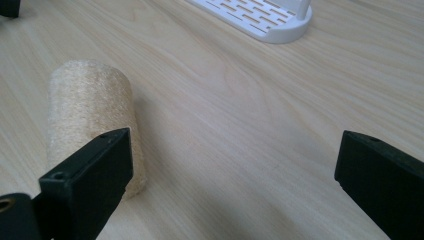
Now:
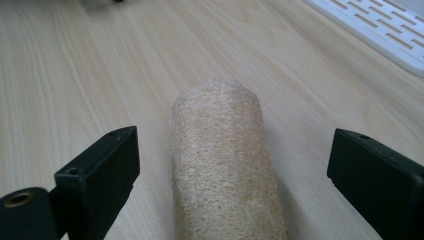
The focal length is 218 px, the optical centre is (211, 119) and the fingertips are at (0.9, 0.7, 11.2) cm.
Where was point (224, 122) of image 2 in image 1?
[78, 88]
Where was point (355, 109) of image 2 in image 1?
[217, 72]
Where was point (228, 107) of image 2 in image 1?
[83, 77]
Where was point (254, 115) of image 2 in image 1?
[111, 82]
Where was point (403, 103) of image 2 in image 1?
[252, 62]
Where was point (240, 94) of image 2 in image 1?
[96, 68]
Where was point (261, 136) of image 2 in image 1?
[125, 100]
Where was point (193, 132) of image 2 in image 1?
[55, 99]
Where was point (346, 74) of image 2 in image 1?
[212, 48]
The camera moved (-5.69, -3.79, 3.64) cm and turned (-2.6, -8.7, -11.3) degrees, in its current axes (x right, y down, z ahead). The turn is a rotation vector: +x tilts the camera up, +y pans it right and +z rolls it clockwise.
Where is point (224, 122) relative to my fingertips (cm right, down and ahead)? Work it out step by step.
In image 1: (78, 88)
Lens distortion: small
Without the rotation = (78, 88) rotated by (2.6, 8.7, 11.3) degrees = (127, 60)
Parallax in x = 127 - 224 = -97 px
Pixels from centre = 127 - 211 = -84 px
Depth = (focal length * move right - pixels from centre * move ahead) / parallax = (218 * (-5.69) - (-84) * 3.64) / (-97) = (-1240.42 - (-305.76)) / (-97) = -934.66 / (-97) = 9.6 cm
Right of the camera = (x - centre x) * depth / focal length = (224 - 211) * 9.6 / 218 = 0.6 cm
Down from the camera = (y - centre y) * depth / focal length = (122 - 119) * 9.6 / 218 = 0.1 cm
Offset = (right, down, depth) - fingertips = (0.6, 0.1, 9.6) - (0.9, 0.7, 11.2) = (-0.3, -0.6, -1.6) cm
Is that point where the fingertips would close? maybe
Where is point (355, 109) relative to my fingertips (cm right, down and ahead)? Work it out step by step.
In image 1: (217, 72)
Lens distortion: small
Without the rotation = (217, 72) rotated by (2.6, 8.7, 11.3) degrees = (261, 66)
Parallax in x = 261 - 355 = -94 px
Pixels from centre = 261 - 211 = 50 px
Depth = (focal length * move right - pixels from centre * move ahead) / parallax = (218 * (-5.69) - 50 * 3.64) / (-94) = (-1240.42 - 182) / (-94) = -1422.42 / (-94) = 15.1 cm
Right of the camera = (x - centre x) * depth / focal length = (355 - 211) * 15.1 / 218 = 10.0 cm
Down from the camera = (y - centre y) * depth / focal length = (109 - 119) * 15.1 / 218 = -0.7 cm
Offset = (right, down, depth) - fingertips = (10.0, -0.7, 15.1) - (0.9, 0.7, 11.2) = (9.1, -1.4, 3.9) cm
Is that point where the fingertips would close? no
